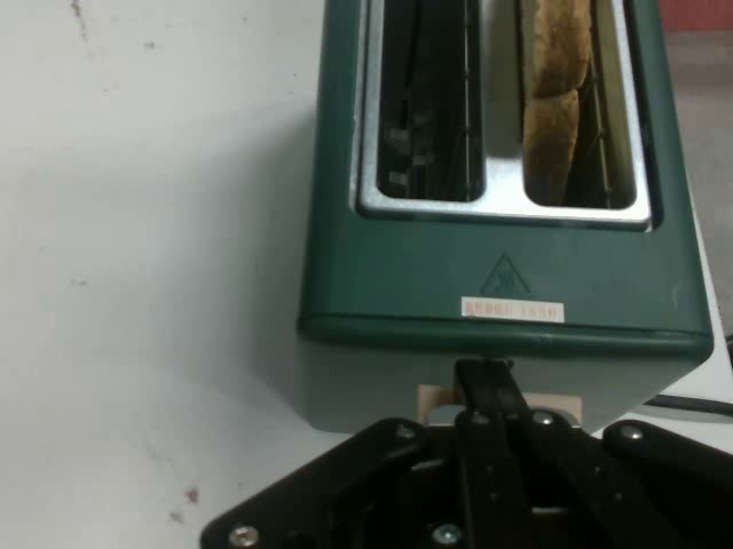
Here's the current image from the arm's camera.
Prompt: I want the one farther from the camera, the toaster near (491, 263) or point (586, 507). Use a full sentence.
Response: Seen from the camera, of the toaster near (491, 263) and point (586, 507) the further one is the toaster near (491, 263).

Prompt: Which is farther away in this picture, point (272, 30) or point (554, 215)? Use a full sentence.
Response: Of point (272, 30) and point (554, 215), the one with the larger depth is point (272, 30).

Prompt: Point (417, 144) vs the toast near (554, 69), which is nearer the lens? Use a full sentence.
Response: Of point (417, 144) and the toast near (554, 69), the shallower in depth is the toast near (554, 69).

Prompt: Guess how far point (53, 363) is from the lens. Round it. Use a full sentence.
Response: Point (53, 363) is at a depth of 14 in.

Prompt: Taking 20 in as the threshold, is point (601, 383) beyond it from the camera? (yes/no)
Response: no

Prompt: Give me the direct distance from point (601, 383) to the toaster near (491, 263). Round it. Tell me briefly.
Response: Straight-line distance, point (601, 383) to the toaster near (491, 263): 2 in.

